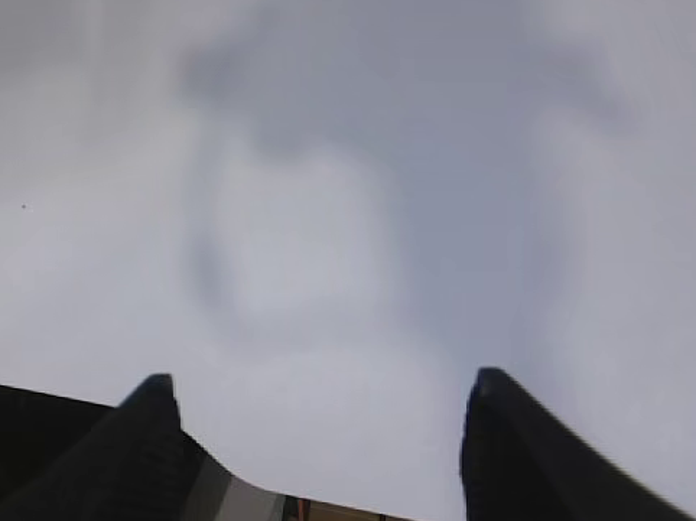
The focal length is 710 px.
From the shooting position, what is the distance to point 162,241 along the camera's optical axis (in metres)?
0.309

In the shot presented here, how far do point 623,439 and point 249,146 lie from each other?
0.692 ft

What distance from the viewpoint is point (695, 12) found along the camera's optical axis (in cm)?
29.5

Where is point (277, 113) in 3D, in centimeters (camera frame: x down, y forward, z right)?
(-6.3, 30.0, -3.0)

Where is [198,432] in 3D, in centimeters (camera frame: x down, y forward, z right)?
(7.8, 32.3, -6.8)

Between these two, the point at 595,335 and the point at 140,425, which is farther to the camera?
the point at 595,335

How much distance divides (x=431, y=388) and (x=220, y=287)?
0.343ft

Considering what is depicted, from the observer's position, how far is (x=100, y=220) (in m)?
0.307

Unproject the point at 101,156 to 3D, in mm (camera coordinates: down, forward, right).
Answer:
(-45, 302, -106)

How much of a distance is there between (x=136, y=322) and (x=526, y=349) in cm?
17.4

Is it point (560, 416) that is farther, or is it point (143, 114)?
point (560, 416)

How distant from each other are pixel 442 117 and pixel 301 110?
2.37 inches

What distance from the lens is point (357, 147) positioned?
303 millimetres

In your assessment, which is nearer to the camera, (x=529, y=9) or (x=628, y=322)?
(x=529, y=9)

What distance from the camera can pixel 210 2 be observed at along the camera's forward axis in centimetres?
29.2

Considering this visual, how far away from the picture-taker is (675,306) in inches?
12.42

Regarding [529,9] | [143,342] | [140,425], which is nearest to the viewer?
[140,425]

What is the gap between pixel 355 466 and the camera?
0.326 metres

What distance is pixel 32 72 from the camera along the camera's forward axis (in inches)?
11.67

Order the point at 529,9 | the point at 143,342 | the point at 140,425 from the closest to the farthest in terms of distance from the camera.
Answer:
1. the point at 140,425
2. the point at 529,9
3. the point at 143,342

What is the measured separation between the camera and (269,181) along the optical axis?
30.5cm

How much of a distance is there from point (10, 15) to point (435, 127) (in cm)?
18.5

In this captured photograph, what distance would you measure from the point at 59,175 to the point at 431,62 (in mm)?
166
